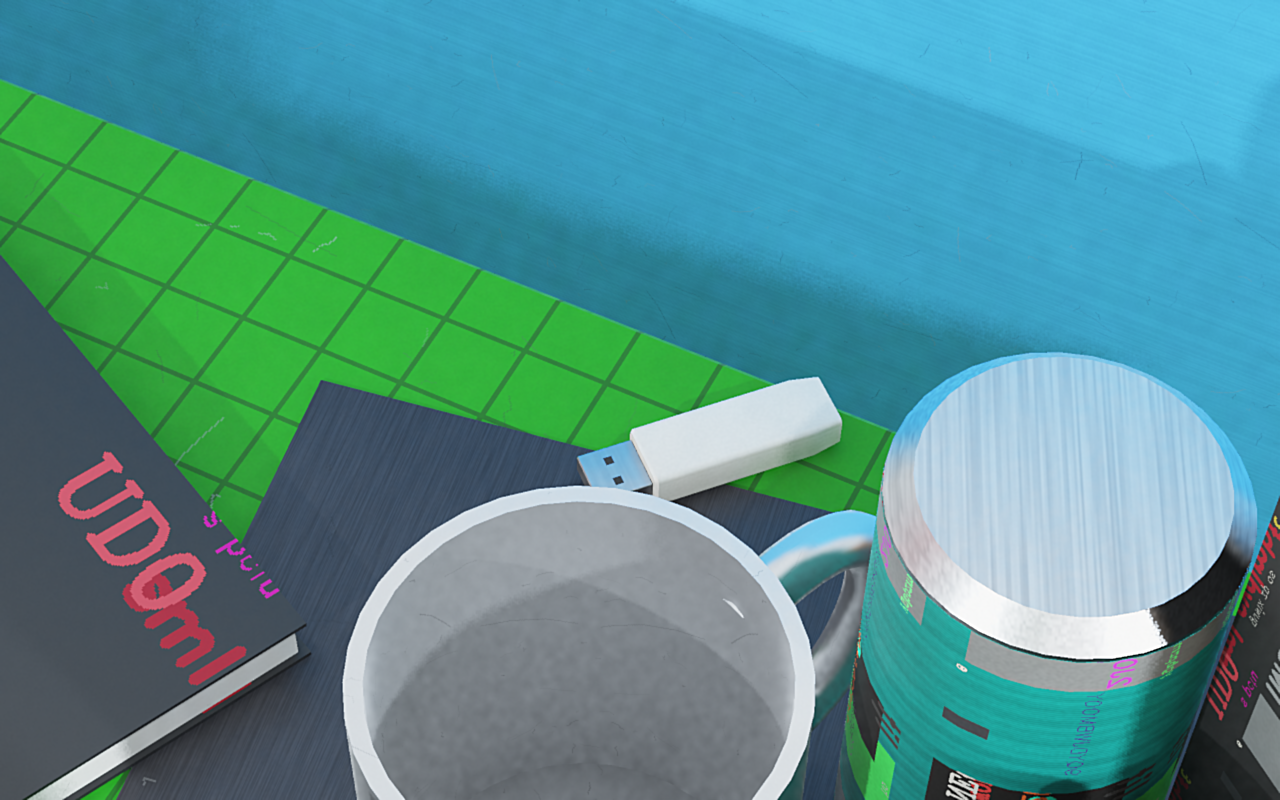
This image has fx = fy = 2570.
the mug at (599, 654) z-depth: 0.449 meters
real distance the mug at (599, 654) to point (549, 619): 0.015 meters
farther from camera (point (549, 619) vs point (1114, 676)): point (549, 619)
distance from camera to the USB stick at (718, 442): 0.519 meters
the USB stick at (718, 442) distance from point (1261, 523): 0.327 meters
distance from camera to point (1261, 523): 0.794 meters
